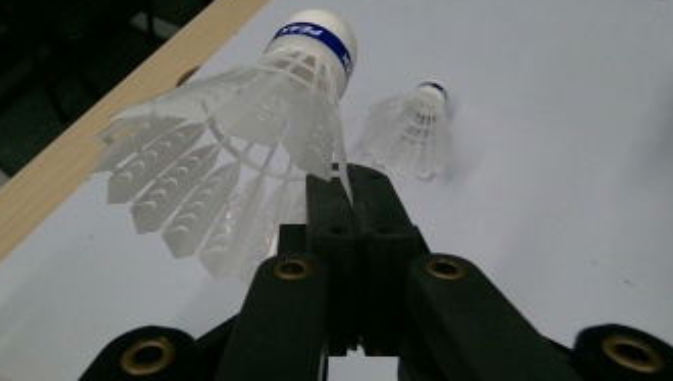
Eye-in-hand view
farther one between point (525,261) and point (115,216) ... point (115,216)
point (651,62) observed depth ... 35.6 cm
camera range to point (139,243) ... 31.5 cm
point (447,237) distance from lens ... 29.1 cm
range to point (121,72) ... 146.2 cm
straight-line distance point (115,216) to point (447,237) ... 24.7 cm
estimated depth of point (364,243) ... 8.4 cm
